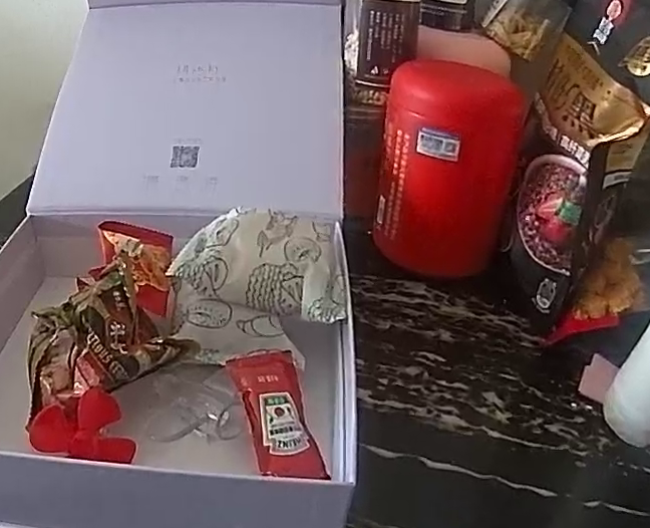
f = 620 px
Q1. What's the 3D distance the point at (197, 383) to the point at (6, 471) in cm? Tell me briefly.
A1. That's roughly 13.2 centimeters.

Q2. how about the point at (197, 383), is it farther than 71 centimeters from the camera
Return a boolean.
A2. false

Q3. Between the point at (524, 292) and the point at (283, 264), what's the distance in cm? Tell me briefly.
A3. Around 20.9 centimeters, point to point.

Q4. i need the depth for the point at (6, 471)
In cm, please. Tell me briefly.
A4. 22.9 centimeters.

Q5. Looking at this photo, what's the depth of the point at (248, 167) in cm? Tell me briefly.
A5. About 43.3 centimeters.

